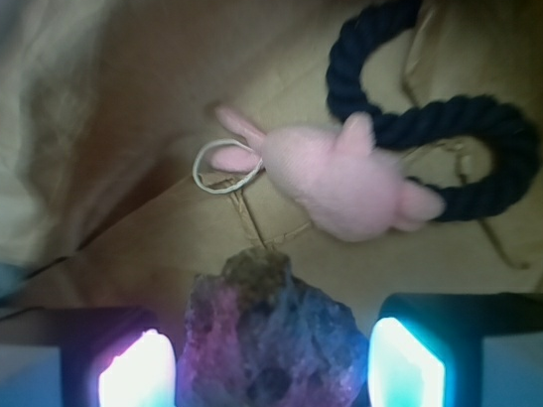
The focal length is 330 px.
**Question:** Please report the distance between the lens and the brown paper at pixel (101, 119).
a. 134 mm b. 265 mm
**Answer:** a

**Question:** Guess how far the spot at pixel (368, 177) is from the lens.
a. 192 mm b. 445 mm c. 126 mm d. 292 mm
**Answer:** c

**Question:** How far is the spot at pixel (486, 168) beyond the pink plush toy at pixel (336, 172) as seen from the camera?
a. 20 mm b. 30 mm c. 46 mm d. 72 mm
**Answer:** b

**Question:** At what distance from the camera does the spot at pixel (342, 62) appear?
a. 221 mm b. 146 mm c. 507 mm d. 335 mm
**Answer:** b

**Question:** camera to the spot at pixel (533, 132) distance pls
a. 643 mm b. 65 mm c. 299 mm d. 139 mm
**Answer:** d

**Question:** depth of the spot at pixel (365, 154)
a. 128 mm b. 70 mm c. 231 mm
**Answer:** a

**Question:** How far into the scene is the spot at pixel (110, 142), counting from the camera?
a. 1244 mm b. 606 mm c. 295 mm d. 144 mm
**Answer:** d

